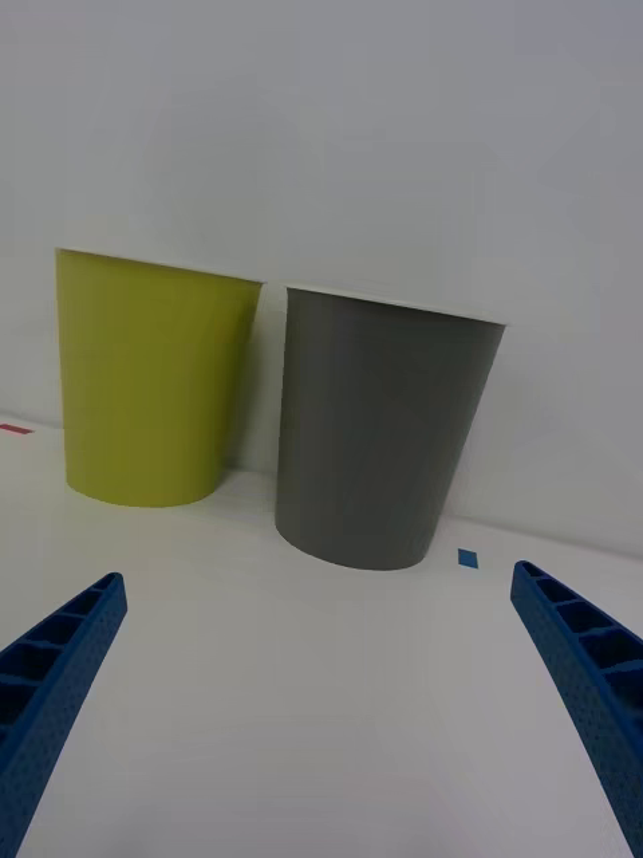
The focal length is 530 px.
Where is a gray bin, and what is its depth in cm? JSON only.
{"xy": [374, 426], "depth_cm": 42.2}
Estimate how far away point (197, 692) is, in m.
0.295
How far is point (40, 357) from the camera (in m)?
0.674
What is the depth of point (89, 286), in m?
0.437
